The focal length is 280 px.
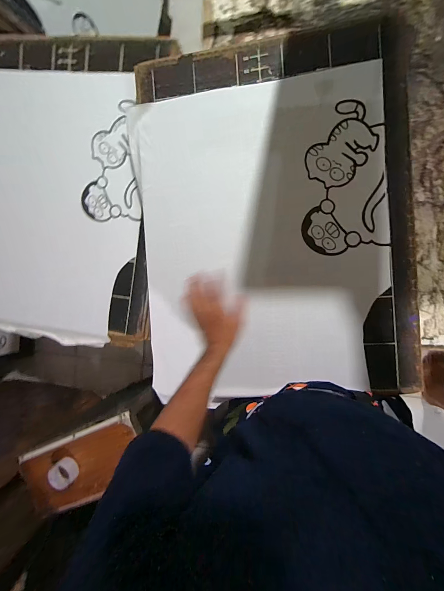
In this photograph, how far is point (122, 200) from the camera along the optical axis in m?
0.755

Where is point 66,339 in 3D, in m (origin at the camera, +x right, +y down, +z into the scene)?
(-0.457, 0.130, 0.819)

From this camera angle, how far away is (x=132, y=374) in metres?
1.567

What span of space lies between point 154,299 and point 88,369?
1.131 m

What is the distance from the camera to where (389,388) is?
58.7cm

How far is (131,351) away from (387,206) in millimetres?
1407

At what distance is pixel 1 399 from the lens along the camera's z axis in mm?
1291

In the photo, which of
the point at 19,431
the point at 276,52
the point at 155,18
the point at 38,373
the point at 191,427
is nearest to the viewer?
the point at 191,427

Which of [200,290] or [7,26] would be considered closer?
[200,290]

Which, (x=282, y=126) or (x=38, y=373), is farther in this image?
(x=38, y=373)

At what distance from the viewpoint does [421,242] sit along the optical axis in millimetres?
586

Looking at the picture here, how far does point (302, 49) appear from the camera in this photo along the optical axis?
607 millimetres

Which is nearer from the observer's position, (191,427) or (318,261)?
(191,427)

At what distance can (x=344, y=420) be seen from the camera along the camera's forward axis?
428 millimetres

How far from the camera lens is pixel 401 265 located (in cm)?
58.5

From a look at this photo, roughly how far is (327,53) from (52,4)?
98.2 cm

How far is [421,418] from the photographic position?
1266 millimetres

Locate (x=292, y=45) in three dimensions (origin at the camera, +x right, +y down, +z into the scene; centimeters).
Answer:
(15.4, -54.9, 61.0)

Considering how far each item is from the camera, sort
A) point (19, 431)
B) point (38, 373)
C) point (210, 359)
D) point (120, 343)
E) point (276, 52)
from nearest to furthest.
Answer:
point (210, 359) < point (276, 52) < point (120, 343) < point (19, 431) < point (38, 373)

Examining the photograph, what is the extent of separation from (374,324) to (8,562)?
1373 millimetres

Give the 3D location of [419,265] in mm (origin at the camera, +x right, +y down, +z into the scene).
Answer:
(415, -63, 586)

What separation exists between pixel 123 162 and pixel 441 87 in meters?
0.746

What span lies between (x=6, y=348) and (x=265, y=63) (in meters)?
1.710
